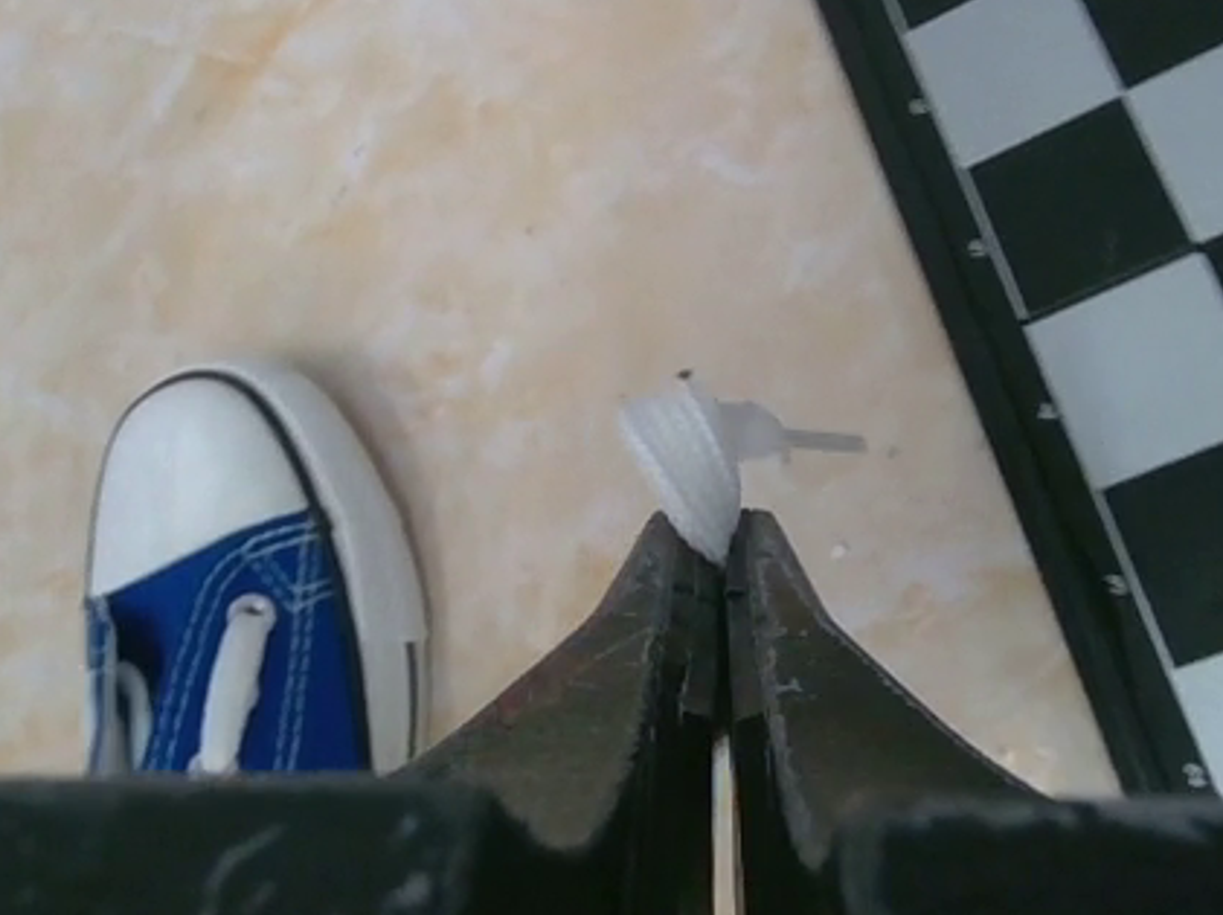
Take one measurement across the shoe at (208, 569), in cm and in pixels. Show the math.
Real size: about 8.0 cm
Endpoints: (87, 571), (410, 566)
Size in pixels = sqrt((410 - 87)^2 + (571 - 566)^2) = 323 px
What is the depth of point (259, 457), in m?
0.293
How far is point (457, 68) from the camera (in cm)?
35.0
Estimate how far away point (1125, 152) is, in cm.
25.2
